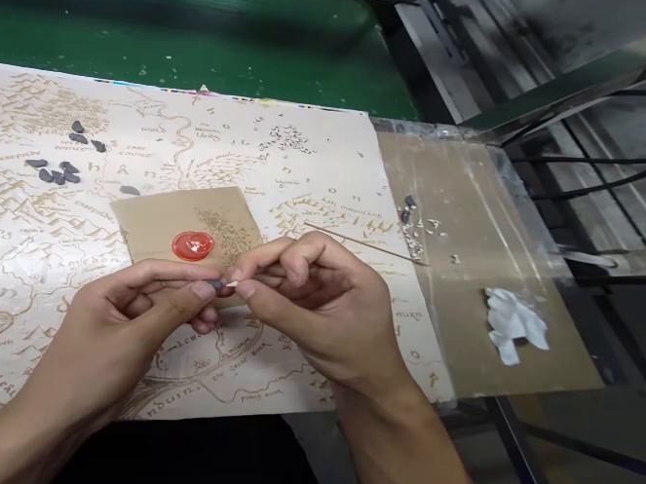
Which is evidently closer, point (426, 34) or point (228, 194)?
point (228, 194)

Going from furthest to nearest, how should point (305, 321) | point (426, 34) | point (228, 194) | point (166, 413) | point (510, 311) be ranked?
1. point (426, 34)
2. point (510, 311)
3. point (228, 194)
4. point (166, 413)
5. point (305, 321)

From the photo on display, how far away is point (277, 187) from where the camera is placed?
1.188 feet

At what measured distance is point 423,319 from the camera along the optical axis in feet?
1.396

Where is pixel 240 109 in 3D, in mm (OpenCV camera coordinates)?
(-86, -217, 358)

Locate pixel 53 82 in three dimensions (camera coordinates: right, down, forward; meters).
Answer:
(-0.268, -0.230, 0.223)

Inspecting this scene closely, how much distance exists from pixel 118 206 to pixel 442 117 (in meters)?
0.570

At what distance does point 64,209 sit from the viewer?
218 millimetres

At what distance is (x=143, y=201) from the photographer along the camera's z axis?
260mm

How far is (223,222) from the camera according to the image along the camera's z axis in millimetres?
305

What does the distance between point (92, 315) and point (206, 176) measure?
8.69 inches

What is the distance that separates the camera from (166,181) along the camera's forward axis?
283 mm

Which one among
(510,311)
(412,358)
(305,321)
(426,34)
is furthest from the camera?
(426,34)

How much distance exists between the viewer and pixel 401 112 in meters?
0.543

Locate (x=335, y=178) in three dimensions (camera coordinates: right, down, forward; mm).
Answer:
(18, -102, 413)

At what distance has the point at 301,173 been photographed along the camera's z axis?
38.6cm

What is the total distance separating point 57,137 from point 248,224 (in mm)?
236

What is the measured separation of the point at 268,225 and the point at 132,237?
0.483 ft

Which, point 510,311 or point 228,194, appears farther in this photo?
point 510,311

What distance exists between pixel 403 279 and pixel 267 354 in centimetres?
19.2

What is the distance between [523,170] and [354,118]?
292 millimetres

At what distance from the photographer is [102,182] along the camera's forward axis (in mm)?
243
